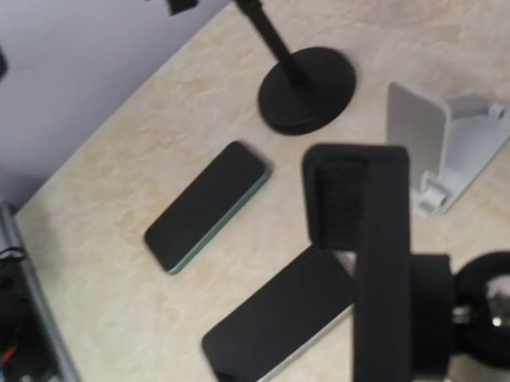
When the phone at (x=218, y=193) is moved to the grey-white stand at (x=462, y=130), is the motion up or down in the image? up
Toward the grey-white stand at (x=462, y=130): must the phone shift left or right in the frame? right
